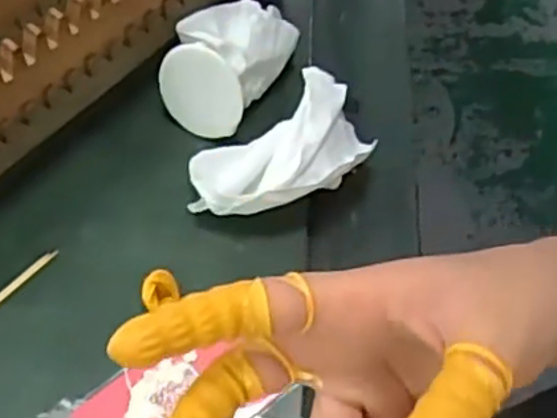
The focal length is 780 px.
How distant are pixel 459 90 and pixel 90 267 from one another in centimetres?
119.7

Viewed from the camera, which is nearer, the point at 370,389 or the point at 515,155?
the point at 370,389

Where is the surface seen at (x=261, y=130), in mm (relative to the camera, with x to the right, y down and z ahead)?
(-9, -43, 430)

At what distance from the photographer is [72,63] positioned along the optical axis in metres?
0.399

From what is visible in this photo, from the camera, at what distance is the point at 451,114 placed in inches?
55.63

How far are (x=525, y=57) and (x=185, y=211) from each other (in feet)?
4.241

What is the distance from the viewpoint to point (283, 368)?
26.5cm

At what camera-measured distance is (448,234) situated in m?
1.269

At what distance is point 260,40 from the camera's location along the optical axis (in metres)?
0.433

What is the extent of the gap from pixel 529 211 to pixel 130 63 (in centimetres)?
102.0

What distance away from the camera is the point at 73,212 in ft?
1.340

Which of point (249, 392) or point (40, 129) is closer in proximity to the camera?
point (249, 392)

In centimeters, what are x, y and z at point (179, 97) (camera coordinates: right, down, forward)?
(-5.5, -6.2, 43.4)

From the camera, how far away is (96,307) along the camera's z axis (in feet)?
1.249

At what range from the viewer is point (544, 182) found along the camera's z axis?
1351 millimetres

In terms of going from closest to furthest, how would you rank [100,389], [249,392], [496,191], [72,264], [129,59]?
1. [249,392]
2. [100,389]
3. [72,264]
4. [129,59]
5. [496,191]

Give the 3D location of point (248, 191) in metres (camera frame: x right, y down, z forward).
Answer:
(-0.015, -0.009, 0.393)

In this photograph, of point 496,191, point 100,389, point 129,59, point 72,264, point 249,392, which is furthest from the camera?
point 496,191

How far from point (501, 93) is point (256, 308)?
1334 mm

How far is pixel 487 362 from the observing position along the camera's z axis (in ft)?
0.738

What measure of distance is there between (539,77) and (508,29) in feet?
0.430

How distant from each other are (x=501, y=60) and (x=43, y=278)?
1311mm

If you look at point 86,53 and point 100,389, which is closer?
point 100,389
